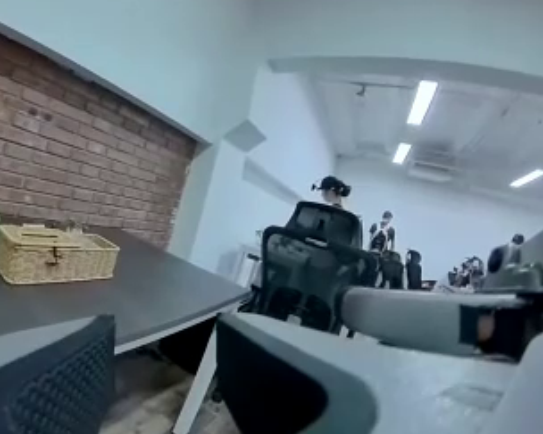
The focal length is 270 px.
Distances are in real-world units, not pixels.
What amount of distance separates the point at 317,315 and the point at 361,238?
41.1 centimetres

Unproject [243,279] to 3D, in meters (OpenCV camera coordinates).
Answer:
(-0.269, 0.656, 2.838)

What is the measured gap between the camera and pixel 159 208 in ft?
5.239

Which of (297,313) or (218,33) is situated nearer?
(297,313)

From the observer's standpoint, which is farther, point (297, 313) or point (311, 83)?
point (311, 83)

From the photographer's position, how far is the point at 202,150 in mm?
1762

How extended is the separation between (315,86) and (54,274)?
3982 millimetres

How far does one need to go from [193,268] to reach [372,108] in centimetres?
401.9

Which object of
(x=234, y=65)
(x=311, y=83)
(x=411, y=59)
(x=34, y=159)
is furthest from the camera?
(x=311, y=83)

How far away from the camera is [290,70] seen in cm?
190.7

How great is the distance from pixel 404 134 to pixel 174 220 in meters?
4.601

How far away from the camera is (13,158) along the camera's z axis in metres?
0.684

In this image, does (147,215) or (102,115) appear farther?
(147,215)

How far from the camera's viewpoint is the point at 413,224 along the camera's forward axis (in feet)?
17.747

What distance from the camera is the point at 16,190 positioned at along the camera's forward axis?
2.398 feet

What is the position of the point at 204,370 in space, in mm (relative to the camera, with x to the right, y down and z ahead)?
(-235, 636, 1025)

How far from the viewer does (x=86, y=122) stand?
95.6cm

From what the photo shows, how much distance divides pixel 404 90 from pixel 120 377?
4.226 m

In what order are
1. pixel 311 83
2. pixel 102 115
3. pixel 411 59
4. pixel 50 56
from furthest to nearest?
pixel 311 83 → pixel 411 59 → pixel 102 115 → pixel 50 56

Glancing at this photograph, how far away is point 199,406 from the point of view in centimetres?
102.3

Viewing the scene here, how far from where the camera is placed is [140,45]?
977 mm

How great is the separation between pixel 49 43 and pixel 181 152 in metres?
1.080

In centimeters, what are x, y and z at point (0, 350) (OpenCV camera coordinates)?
(-6.9, 4.1, 4.6)
